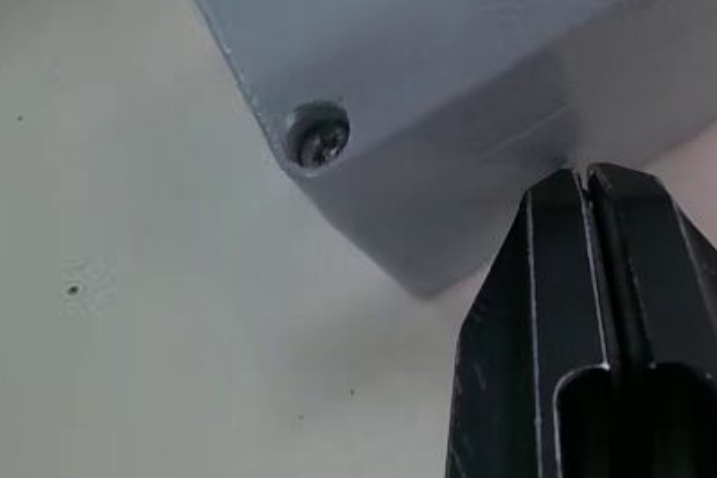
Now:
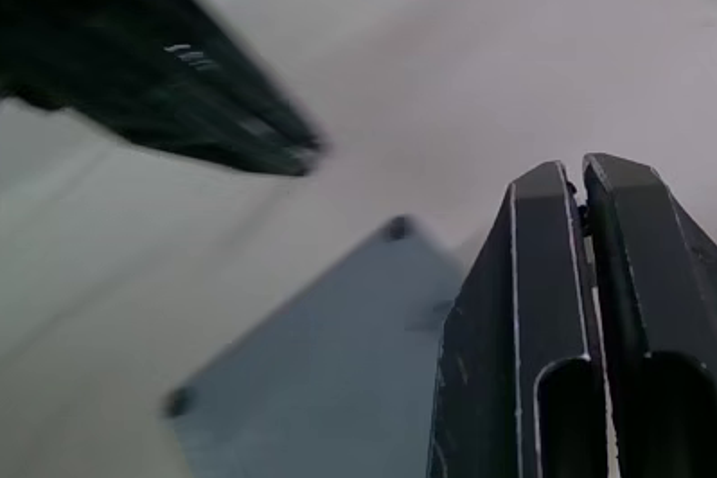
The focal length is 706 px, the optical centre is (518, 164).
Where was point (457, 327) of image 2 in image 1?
on the gripper
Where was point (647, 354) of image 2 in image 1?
on the gripper
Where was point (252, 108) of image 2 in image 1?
moved
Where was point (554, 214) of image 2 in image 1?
on the gripper
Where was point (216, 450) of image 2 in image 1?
out of view
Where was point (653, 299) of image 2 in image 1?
on the gripper
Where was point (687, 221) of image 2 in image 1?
on the gripper
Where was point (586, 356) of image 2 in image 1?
on the gripper
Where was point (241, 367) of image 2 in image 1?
out of view
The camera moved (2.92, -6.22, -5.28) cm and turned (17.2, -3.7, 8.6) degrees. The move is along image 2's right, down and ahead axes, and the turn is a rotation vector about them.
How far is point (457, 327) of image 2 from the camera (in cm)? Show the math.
In image 1: it moves with the camera, so can't triangulate
Depth ≈ 6.9 cm
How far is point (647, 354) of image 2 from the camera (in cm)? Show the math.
In image 1: it moves with the camera, so can't triangulate
Depth ≈ 6.2 cm
